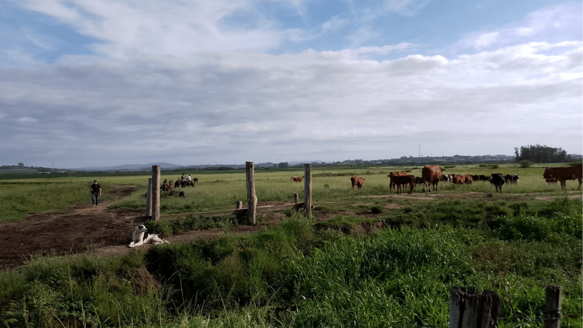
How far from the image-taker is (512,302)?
5125 millimetres

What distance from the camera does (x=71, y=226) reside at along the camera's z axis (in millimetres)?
12016

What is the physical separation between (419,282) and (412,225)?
15.3 feet

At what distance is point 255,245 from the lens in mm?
8719

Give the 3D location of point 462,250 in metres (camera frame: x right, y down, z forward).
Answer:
(3.96, 1.99, 7.99)

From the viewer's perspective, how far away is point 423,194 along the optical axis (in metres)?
19.4

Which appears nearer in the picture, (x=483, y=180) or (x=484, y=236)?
(x=484, y=236)

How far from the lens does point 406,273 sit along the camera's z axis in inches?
271

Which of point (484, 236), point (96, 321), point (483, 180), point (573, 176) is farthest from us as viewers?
point (483, 180)

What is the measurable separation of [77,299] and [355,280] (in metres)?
5.22

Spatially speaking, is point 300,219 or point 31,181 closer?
point 300,219

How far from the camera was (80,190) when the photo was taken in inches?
1216

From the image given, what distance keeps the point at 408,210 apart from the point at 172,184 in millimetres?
19535

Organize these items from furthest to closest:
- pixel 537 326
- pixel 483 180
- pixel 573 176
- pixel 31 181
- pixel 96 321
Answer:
pixel 31 181 → pixel 483 180 → pixel 573 176 → pixel 96 321 → pixel 537 326

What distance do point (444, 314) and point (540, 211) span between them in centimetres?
967

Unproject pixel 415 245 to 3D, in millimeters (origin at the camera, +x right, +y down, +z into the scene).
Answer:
(2772, 1817, 7750)

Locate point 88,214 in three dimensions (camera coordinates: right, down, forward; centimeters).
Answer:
(-890, 222, 1518)

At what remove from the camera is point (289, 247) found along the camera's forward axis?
8789 millimetres

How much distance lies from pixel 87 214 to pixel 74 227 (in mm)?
4052

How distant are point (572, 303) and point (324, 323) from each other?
3637mm

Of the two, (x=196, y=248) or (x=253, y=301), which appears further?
(x=196, y=248)

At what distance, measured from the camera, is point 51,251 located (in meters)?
8.51

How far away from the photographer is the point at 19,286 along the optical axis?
5973mm
